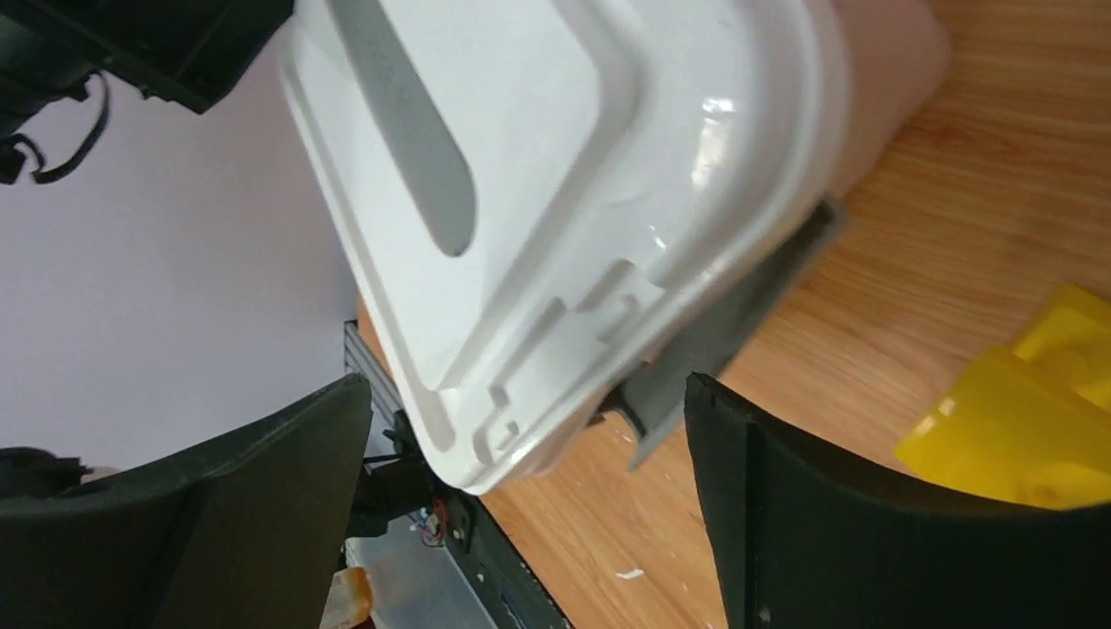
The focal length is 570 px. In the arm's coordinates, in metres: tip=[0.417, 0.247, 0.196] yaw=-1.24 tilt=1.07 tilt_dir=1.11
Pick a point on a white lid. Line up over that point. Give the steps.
White lid: at (565, 182)
Going straight down, the gripper lands at: (562, 376)
Gap right in the picture: about 0.010 m
Gap up in the picture: about 0.053 m
Picture right, in the arm's axes = (cos(yaw), sin(yaw)) = (cos(-1.24), sin(-1.24)) = (0.325, -0.946)
Picture up, in the arm's axes = (-sin(yaw), cos(yaw)) = (0.946, 0.325)
Move = gap right * picture right + gap up * picture up = 0.010 * (0.325, -0.946) + 0.053 * (0.946, 0.325) = (0.053, 0.008) m
Target = tip + move = (0.417, 0.247) + (0.053, 0.008) = (0.470, 0.255) m
Length of the move = sqrt(0.053^2 + 0.008^2) = 0.054 m
Lined up already (within 0.02 m)? 0.054 >= 0.02, so no
